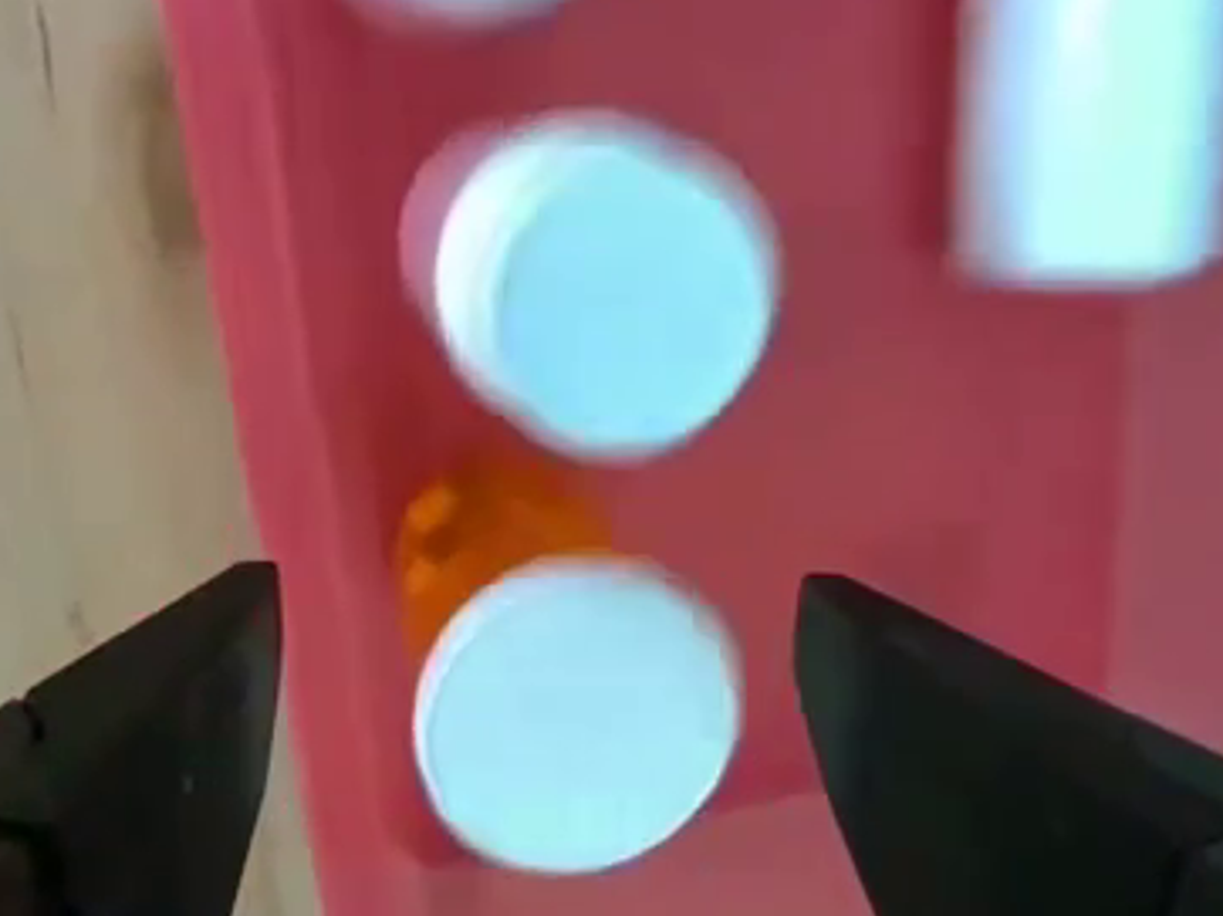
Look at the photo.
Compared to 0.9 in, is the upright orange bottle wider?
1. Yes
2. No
1.
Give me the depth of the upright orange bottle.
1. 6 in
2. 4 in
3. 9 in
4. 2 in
1.
